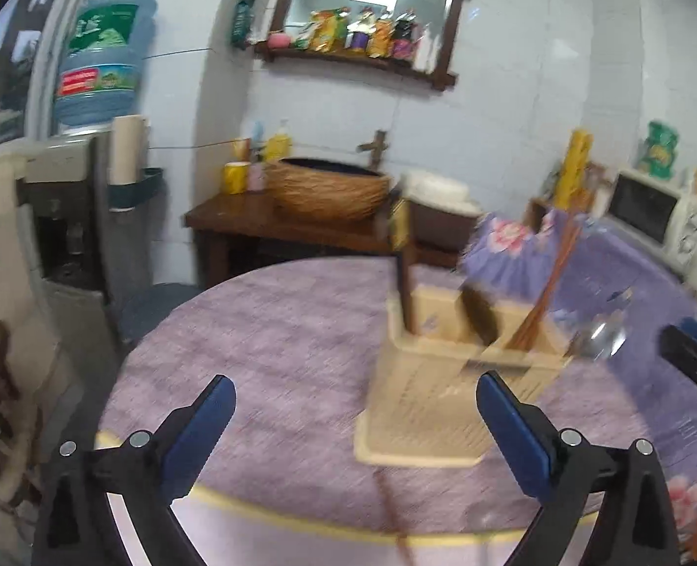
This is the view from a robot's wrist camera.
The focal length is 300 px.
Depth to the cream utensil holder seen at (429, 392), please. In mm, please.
about 194 millimetres

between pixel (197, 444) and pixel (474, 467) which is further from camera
pixel (474, 467)

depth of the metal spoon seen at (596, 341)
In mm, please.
about 163 millimetres

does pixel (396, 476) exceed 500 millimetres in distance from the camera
no

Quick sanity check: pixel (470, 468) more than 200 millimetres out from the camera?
yes

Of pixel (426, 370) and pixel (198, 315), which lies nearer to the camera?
pixel (426, 370)

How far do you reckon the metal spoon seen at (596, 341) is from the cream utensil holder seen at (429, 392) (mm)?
about 134 millimetres

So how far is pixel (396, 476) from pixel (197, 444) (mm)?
about 228 millimetres

